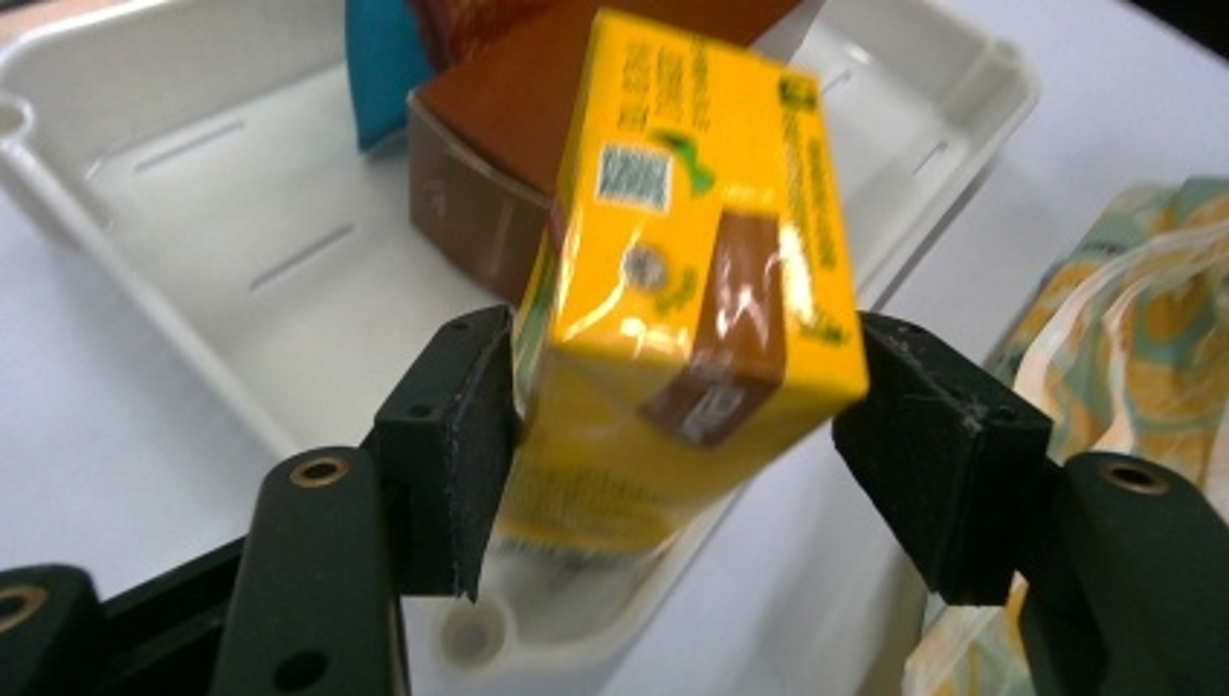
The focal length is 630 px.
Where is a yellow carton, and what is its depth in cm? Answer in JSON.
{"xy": [688, 337], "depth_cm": 7.5}
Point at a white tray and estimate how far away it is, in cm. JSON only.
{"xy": [181, 163], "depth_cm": 19.3}
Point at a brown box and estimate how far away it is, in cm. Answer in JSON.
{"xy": [494, 108], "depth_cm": 15.5}
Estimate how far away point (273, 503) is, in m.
0.062
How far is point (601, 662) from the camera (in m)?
0.157
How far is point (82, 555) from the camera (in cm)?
14.3
